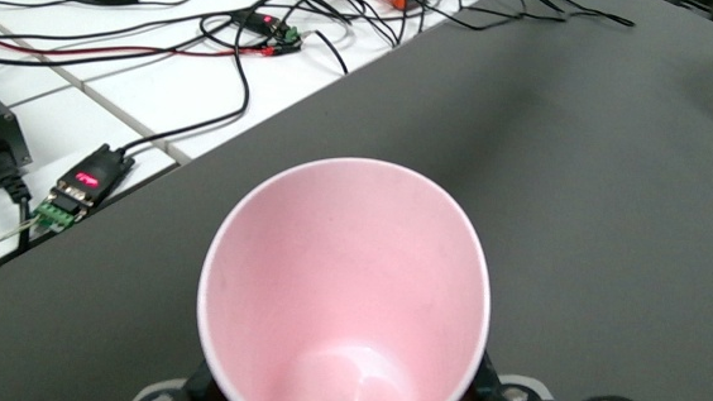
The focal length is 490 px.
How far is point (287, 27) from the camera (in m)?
0.651
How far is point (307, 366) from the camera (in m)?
0.185
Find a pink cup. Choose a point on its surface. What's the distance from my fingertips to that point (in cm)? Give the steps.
Where the fingertips would meet: pixel (351, 369), depth ≈ 16.4 cm
Pink cup: pixel (345, 286), depth ≈ 17.1 cm
Forward = object depth − fingertip depth = 17.1 − 16.4 = 0.7 cm
Right of the fingertips ≈ -0.2 cm
Down from the fingertips ≈ -2.6 cm
Straight-line distance = √(forward² + right² + down²) = √(0.7² + (-0.2)² + (-2.6)²) = 2.7 cm
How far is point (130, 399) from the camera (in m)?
0.297
